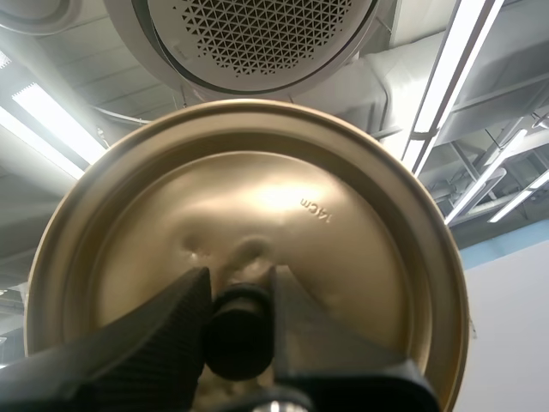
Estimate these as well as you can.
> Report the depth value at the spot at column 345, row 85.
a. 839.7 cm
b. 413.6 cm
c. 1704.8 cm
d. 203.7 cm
d. 203.7 cm
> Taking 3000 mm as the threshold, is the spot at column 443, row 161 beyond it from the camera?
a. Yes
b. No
a. Yes
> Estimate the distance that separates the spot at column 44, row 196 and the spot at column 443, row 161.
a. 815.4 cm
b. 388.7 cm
b. 388.7 cm
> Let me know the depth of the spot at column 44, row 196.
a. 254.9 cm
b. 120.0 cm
a. 254.9 cm
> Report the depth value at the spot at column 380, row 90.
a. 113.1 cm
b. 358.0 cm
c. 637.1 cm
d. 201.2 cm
d. 201.2 cm
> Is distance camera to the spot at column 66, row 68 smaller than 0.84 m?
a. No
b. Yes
a. No
